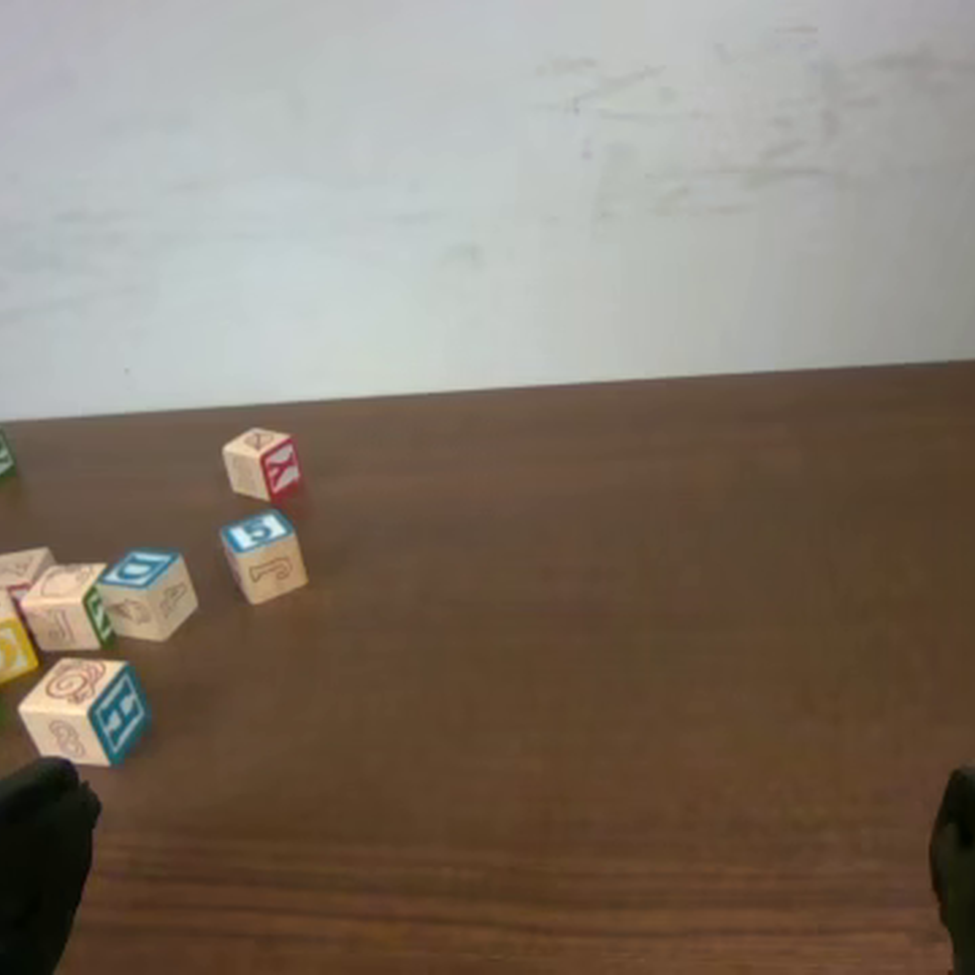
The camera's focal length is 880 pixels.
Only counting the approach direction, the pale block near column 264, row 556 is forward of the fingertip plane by 0.299 meters.
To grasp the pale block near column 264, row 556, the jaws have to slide left.
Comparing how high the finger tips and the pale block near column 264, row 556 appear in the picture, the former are lower.
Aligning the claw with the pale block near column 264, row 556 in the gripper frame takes 0.119 meters to the left and 0.137 meters down.
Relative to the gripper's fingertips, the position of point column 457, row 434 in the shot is higher.
